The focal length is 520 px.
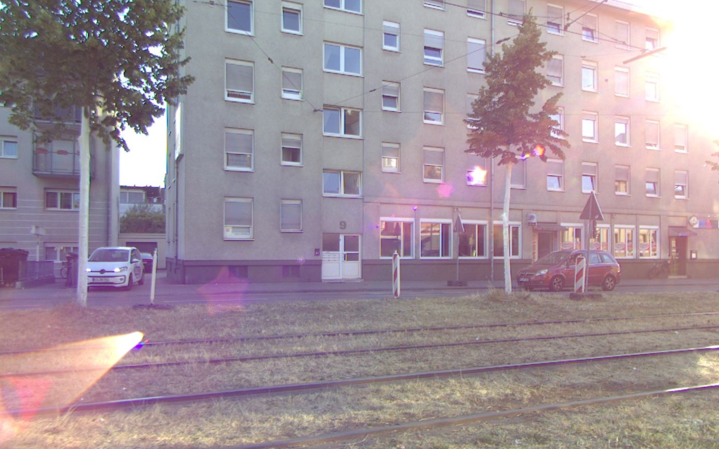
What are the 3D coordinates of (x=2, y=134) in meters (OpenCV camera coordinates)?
(-21.30, -5.15, 30.00)

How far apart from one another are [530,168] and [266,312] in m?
21.1

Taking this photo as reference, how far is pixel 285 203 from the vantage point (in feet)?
71.6

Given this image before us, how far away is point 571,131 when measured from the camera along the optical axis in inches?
1140

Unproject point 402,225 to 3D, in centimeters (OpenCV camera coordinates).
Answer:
(222, 6, 2725)

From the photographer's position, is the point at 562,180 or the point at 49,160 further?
the point at 49,160

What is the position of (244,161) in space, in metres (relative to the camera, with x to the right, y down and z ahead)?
(-4.77, -2.51, 21.23)

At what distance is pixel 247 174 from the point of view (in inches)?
829

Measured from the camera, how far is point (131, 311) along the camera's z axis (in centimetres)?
956

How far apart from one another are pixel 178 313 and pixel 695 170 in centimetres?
3432

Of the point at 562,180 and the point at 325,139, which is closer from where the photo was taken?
the point at 325,139

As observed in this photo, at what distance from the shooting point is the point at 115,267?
17.2 meters

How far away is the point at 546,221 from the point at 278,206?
14538 millimetres

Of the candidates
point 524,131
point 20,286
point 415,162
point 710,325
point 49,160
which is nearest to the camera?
point 710,325

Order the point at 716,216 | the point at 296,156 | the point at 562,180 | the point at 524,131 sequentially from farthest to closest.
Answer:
the point at 716,216
the point at 562,180
the point at 296,156
the point at 524,131

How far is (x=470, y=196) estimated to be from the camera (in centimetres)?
2586

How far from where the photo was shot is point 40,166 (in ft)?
100

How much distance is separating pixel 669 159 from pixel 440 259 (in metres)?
17.3

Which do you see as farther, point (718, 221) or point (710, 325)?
point (718, 221)

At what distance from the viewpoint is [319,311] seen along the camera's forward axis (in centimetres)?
1025

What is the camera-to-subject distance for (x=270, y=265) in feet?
70.4

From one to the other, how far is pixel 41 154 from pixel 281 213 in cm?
1870

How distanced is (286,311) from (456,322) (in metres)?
3.28
